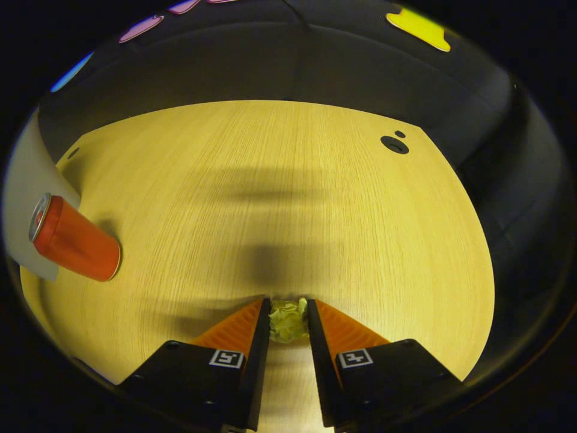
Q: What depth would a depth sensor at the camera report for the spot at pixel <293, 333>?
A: 11.5 centimeters.
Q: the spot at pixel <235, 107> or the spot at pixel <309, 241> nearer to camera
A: The spot at pixel <309, 241>.
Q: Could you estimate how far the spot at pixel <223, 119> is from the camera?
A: 29.8 centimeters.
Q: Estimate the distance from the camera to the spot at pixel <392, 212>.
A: 21.2 centimeters.
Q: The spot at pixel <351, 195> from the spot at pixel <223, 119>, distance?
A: 27.3 centimeters.
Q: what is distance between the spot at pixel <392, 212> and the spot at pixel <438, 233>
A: 8.3 centimeters.
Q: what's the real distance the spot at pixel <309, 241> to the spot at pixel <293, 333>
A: 9.8 centimeters.
